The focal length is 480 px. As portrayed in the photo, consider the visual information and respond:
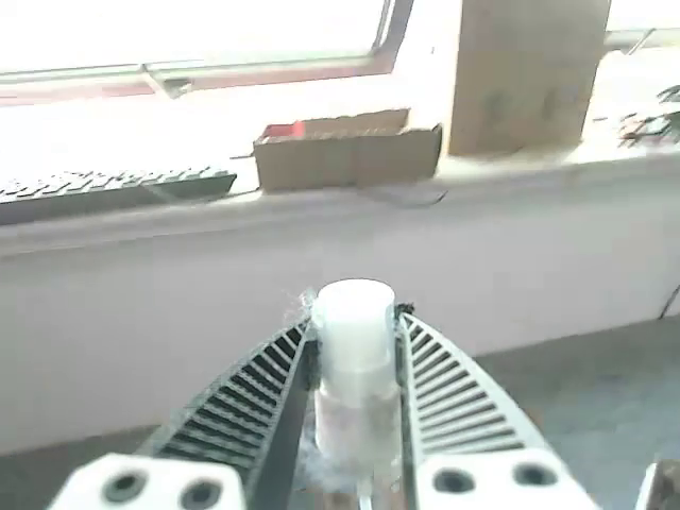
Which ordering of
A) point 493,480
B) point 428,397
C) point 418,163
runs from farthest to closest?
point 418,163, point 428,397, point 493,480

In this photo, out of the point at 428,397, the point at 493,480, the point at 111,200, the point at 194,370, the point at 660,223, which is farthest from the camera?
the point at 660,223

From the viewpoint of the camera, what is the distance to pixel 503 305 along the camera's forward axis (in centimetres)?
64.7

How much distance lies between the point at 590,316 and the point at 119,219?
2.075 ft

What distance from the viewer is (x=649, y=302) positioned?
2.295ft

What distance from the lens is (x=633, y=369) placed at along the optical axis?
1.866 feet

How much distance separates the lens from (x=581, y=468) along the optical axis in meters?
0.456

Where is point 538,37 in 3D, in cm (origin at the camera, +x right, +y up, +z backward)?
(21.3, 23.2, -51.7)

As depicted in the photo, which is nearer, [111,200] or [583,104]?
[111,200]

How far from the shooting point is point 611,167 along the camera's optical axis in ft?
1.943

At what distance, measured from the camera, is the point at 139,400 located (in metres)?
0.557

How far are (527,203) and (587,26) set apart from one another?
0.200 meters

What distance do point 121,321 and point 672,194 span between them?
70.2 cm

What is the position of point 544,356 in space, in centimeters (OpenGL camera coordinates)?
(25.4, -12.7, -59.7)

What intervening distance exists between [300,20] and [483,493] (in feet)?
1.860

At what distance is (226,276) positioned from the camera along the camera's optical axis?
0.525 m

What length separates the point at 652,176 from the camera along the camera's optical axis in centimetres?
61.6

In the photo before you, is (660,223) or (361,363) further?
(660,223)

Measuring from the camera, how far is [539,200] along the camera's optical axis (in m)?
0.588

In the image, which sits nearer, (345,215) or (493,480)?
(493,480)

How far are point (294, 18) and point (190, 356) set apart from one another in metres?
0.403

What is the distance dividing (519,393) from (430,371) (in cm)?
49.3

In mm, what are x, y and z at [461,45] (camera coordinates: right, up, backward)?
(128, 220, -507)
